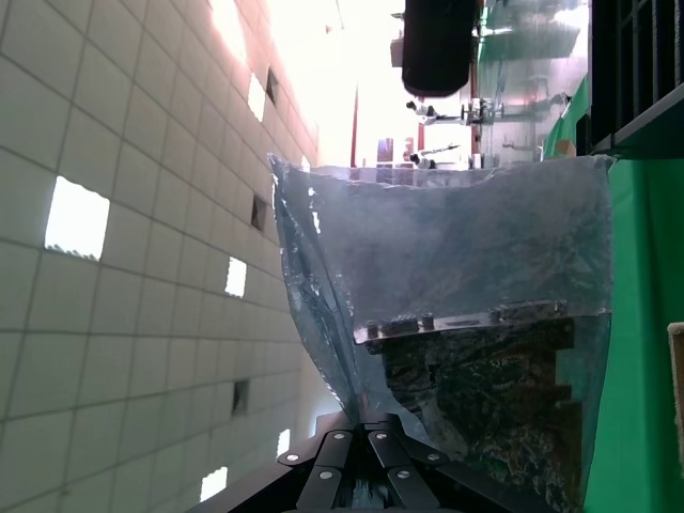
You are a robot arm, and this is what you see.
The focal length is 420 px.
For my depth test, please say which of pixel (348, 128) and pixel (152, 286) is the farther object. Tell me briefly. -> Checking pixel (348, 128) against pixel (152, 286), the farther from the camera turns out to be pixel (348, 128).
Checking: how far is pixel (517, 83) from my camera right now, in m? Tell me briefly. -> Relative to the camera, pixel (517, 83) sits at a depth of 5.16 m.
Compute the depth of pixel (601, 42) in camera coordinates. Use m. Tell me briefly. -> The z-distance from the camera to pixel (601, 42) is 0.54 m.
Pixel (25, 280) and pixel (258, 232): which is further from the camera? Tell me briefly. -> When pixel (25, 280) and pixel (258, 232) are compared by camera distance, the farther is pixel (258, 232).
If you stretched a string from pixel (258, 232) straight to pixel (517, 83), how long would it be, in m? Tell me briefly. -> The Euclidean distance from pixel (258, 232) to pixel (517, 83) measures 4.13 m.
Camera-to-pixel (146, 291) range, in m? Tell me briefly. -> The z-distance from the camera to pixel (146, 291) is 4.11 m.
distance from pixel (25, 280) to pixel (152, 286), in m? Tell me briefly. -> Taking depth into account, pixel (25, 280) and pixel (152, 286) are 1.34 m apart.
